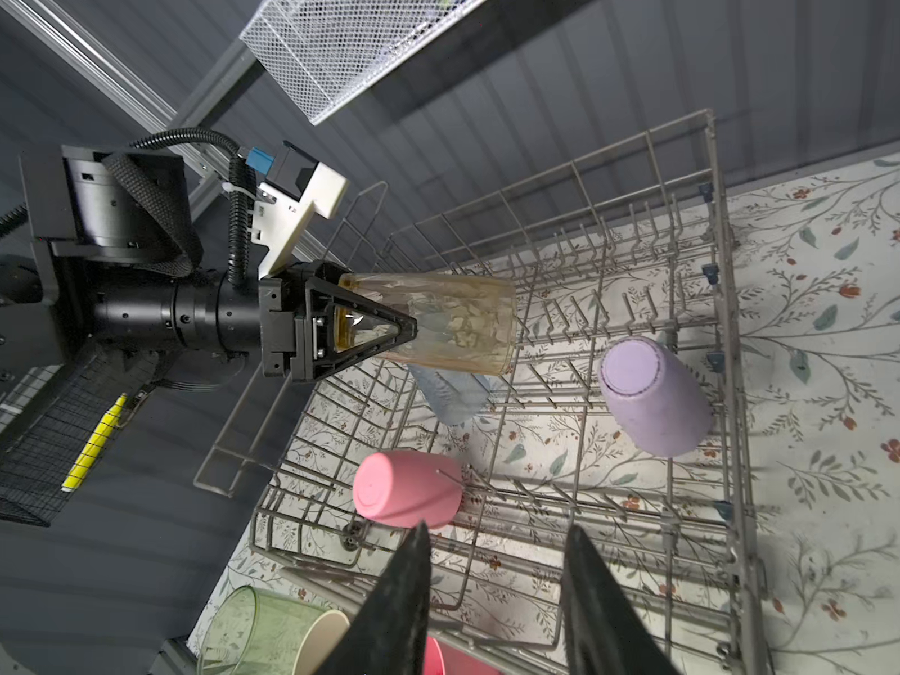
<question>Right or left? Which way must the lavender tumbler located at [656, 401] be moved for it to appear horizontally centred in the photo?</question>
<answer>left</answer>
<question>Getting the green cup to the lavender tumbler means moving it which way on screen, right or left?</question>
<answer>right</answer>
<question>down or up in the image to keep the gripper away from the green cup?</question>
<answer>up</answer>
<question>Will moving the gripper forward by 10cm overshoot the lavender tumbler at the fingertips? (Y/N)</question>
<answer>N</answer>
